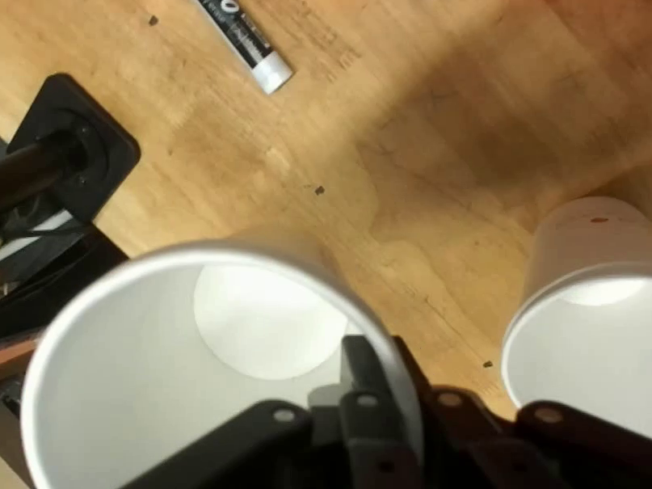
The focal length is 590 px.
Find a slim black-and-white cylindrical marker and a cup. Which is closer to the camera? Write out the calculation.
Slim black-and-white cylindrical marker: at (249, 43), depth ≈ 31.8 cm
Cup: at (202, 334), depth ≈ 23.0 cm
Compare the depths: 23.0 < 31.8
Answer: cup
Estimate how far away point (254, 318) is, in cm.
22.7
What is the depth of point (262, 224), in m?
0.39
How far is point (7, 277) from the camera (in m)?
1.79
